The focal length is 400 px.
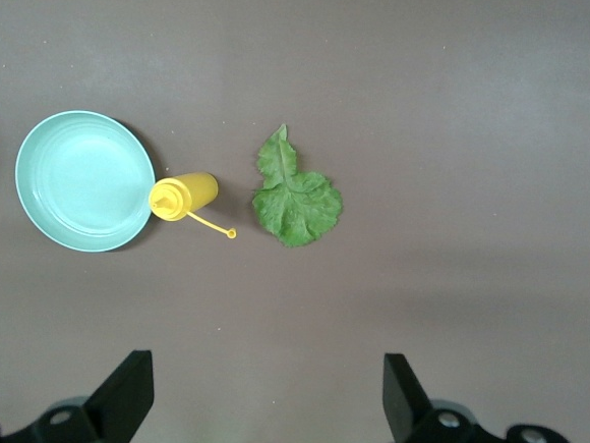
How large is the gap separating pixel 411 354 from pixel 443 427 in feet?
1.82

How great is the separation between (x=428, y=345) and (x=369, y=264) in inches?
6.41

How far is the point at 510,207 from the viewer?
1.849 feet

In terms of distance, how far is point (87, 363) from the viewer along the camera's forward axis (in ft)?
2.08

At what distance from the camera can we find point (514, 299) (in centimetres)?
59.1

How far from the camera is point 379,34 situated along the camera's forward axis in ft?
1.72

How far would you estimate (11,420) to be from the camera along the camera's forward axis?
657mm

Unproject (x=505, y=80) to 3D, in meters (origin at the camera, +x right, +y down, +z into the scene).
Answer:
(0.287, -0.192, 0.530)

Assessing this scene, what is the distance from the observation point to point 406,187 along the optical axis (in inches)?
22.16

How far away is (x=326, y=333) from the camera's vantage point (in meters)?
0.61

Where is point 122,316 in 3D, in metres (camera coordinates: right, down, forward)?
(-0.270, 0.148, 0.615)

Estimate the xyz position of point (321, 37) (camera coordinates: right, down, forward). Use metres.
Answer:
(0.036, -0.248, 0.527)

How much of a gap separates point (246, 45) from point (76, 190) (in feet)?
1.06

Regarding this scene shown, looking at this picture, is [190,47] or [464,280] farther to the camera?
[464,280]

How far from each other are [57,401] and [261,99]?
1.937ft

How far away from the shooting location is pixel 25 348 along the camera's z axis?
632 mm

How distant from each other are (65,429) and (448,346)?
604 millimetres

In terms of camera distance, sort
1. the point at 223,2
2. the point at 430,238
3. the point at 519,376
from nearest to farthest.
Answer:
the point at 223,2 < the point at 430,238 < the point at 519,376

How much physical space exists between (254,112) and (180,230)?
0.20 m

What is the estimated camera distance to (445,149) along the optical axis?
0.55 m

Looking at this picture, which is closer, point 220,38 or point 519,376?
point 220,38

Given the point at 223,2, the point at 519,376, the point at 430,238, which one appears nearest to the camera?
the point at 223,2

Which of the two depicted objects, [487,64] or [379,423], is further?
[379,423]
